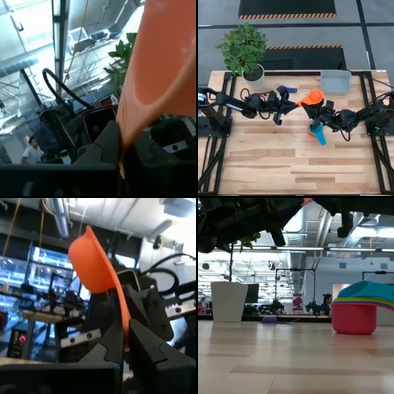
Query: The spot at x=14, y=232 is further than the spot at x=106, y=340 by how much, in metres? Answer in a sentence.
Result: The spot at x=14, y=232 is more remote from the camera than the spot at x=106, y=340 by 4.14 m.
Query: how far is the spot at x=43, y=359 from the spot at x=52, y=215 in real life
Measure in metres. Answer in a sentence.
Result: The actual distance between the spot at x=52, y=215 and the spot at x=43, y=359 is close to 3.45 m.
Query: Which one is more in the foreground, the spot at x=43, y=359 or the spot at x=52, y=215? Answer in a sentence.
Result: The nearer to the camera, of the spot at x=43, y=359 and the spot at x=52, y=215, is the spot at x=43, y=359.
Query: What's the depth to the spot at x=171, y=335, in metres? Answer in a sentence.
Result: From where the picture was taken, the spot at x=171, y=335 is about 0.17 m away.
